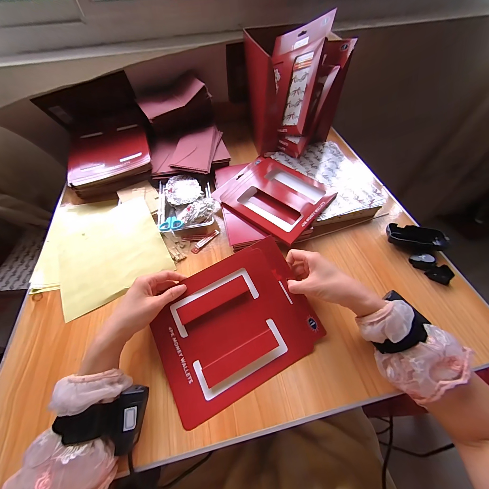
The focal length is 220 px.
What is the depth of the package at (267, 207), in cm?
51.4
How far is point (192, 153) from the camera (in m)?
0.588
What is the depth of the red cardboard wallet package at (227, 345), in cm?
36.0
